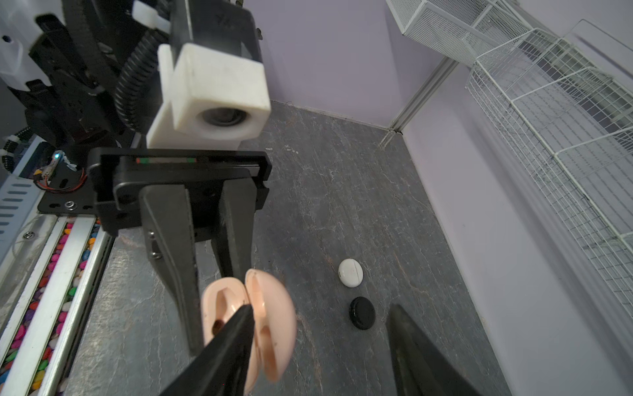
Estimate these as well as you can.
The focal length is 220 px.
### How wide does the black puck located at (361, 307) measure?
Approx. 1.9 in

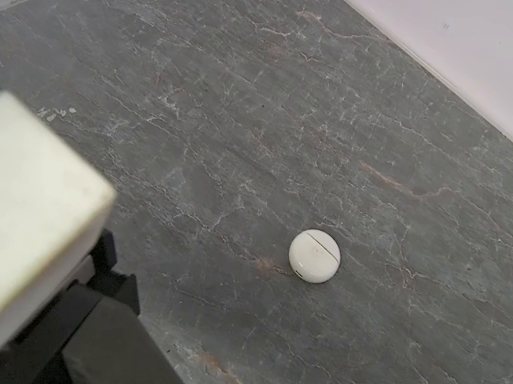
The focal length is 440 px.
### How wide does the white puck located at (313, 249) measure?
Approx. 1.9 in

